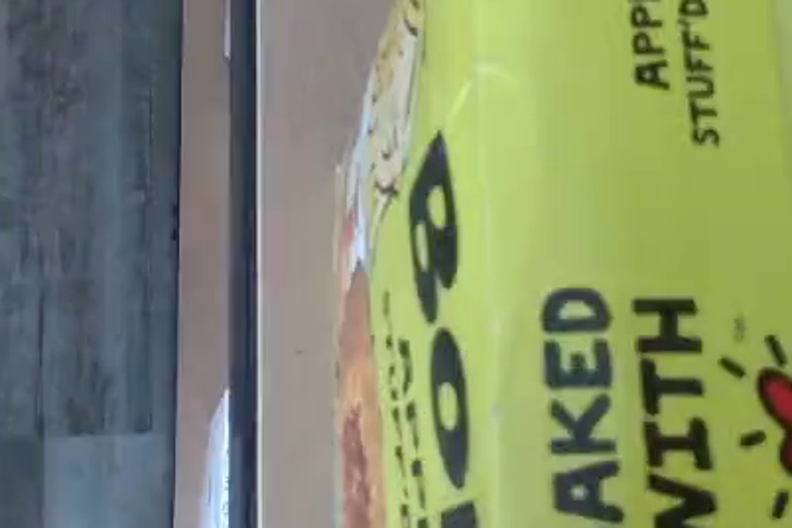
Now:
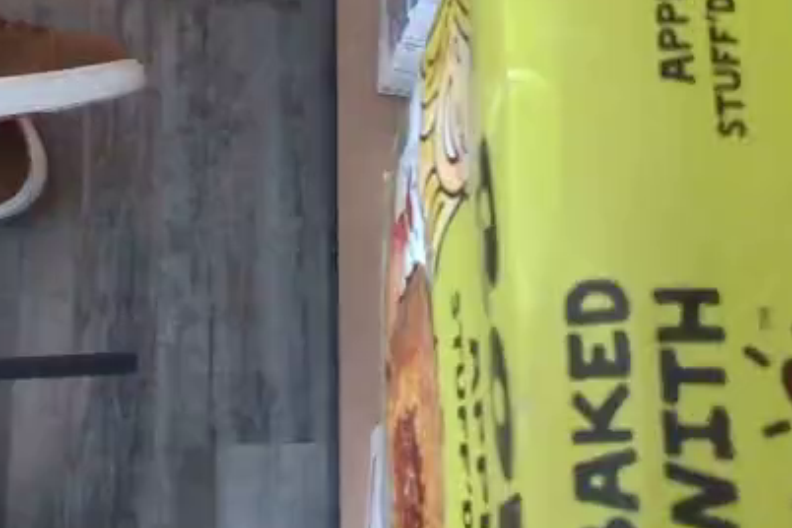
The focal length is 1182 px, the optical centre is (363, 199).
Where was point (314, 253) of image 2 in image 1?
[157, 230]
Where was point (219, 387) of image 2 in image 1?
[49, 374]
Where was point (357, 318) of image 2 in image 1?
[198, 299]
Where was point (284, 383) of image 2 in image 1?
[121, 370]
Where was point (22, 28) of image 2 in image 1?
out of view
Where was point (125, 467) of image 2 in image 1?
out of view
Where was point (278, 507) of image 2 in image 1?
[112, 503]
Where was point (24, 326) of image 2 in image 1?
out of view
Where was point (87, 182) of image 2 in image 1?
out of view
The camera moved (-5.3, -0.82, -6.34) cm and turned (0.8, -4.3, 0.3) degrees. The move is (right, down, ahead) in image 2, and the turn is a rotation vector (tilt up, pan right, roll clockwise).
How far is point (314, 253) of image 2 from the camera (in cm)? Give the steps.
In image 1: (157, 230)
Lens distortion: small
Without the rotation = (157, 230) rotated by (-0.8, 4.3, -0.3) degrees = (248, 247)
Disparity in x = 248 - 314 = -66 px
Pixels from centre = 248 - 363 = -115 px
Depth = (focal length × move right - pixels from centre × move ahead) / disparity = (1182 × (-5.3) - (-115) × (-6.34)) / (-66) = (-6264.6 - 729.1) / (-66) = -6993.7 / (-66) = 106.0 cm
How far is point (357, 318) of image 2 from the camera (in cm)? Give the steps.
In image 1: (198, 299)
Lens distortion: small
Without the rotation = (198, 299) rotated by (-0.8, 4.3, -0.3) degrees = (288, 315)
Disparity in x = 288 - 357 = -69 px
Pixels from centre = 288 - 363 = -75 px
Depth = (focal length × move right - pixels from centre × move ahead) / disparity = (1182 × (-5.3) - (-75) × (-6.34)) / (-69) = (-6264.6 - 475.5) / (-69) = -6740.1 / (-69) = 97.7 cm
